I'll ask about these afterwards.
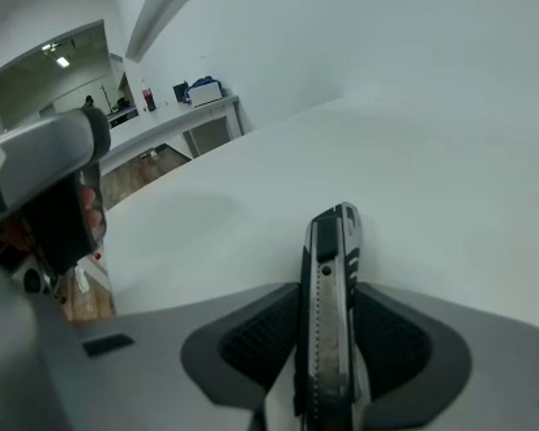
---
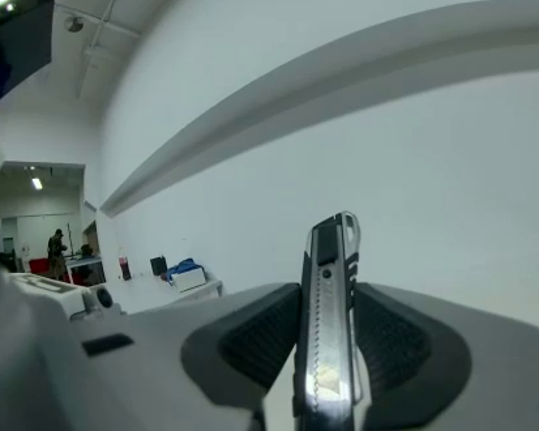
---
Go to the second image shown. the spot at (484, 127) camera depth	285 mm
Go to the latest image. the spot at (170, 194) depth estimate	1459 mm
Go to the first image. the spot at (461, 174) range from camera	151 mm
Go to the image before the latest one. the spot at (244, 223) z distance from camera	180 mm
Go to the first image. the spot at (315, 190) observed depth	192 mm
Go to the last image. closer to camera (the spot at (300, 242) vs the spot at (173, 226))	the spot at (300, 242)
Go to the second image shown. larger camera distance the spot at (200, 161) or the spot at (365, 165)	the spot at (200, 161)
